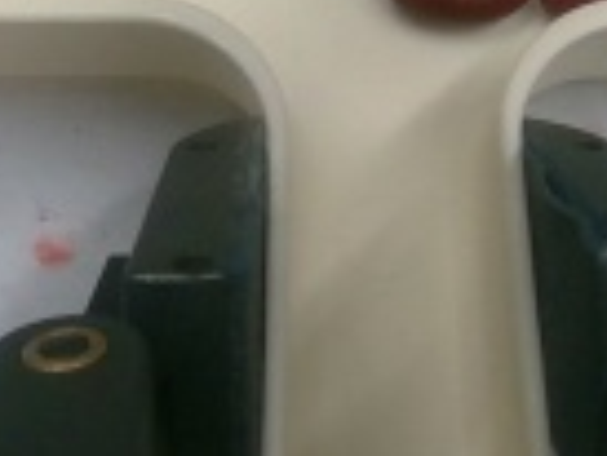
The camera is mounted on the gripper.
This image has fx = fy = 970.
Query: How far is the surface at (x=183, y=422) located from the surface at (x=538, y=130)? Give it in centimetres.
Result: 4.7 centimetres
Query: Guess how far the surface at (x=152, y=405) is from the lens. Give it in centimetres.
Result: 6.4 centimetres
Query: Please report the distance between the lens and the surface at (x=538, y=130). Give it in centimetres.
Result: 9.4 centimetres
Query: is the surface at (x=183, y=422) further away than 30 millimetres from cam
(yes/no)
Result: Yes
